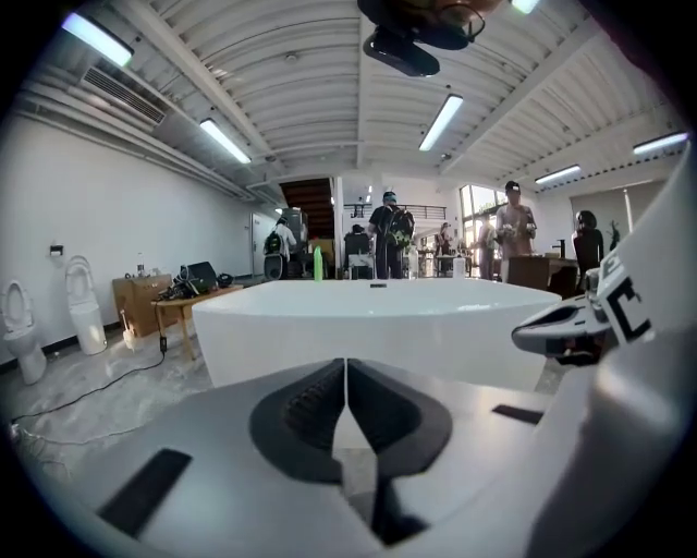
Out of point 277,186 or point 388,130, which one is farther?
point 277,186

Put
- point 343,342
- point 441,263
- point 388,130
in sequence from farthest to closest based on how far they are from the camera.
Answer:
point 441,263 → point 388,130 → point 343,342

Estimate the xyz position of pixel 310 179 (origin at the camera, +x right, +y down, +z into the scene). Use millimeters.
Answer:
(-812, -2205, 3255)

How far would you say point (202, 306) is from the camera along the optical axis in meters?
0.451

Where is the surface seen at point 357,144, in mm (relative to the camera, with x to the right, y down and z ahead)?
(161, -2164, 2200)

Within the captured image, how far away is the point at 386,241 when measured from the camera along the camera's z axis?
5.893 feet

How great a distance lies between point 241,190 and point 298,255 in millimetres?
2255

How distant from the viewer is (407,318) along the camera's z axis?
395mm

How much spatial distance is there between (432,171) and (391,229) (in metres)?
2.637

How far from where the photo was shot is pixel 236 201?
3.522 metres

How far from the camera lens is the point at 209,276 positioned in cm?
123.8

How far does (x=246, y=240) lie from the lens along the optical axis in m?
4.117

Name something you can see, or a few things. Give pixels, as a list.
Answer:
- ribbed white ceiling (316, 97)
- white wall (121, 207)
- desk (173, 303)

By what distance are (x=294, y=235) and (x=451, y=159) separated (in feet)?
11.758

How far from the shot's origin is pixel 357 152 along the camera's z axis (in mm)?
2456

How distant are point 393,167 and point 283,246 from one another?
2776 millimetres

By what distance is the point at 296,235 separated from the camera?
3424 millimetres

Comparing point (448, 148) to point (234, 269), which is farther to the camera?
point (234, 269)
